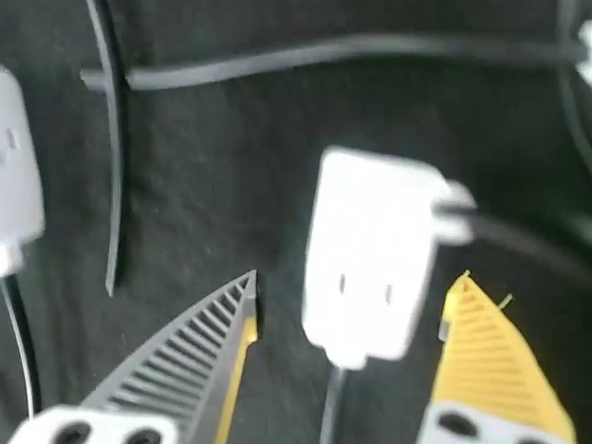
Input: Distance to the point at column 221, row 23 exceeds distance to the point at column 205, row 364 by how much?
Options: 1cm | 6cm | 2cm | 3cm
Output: 3cm
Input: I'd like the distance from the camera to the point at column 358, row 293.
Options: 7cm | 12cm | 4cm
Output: 12cm
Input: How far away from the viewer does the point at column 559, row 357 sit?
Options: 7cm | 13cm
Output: 13cm
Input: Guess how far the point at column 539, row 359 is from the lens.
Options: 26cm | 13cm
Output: 13cm
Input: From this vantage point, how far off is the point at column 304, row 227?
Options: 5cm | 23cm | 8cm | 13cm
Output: 13cm
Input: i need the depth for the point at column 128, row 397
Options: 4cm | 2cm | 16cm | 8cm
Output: 8cm
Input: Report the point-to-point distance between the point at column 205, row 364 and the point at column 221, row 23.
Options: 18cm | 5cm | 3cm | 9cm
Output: 9cm
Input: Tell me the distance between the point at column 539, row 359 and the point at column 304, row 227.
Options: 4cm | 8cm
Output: 8cm
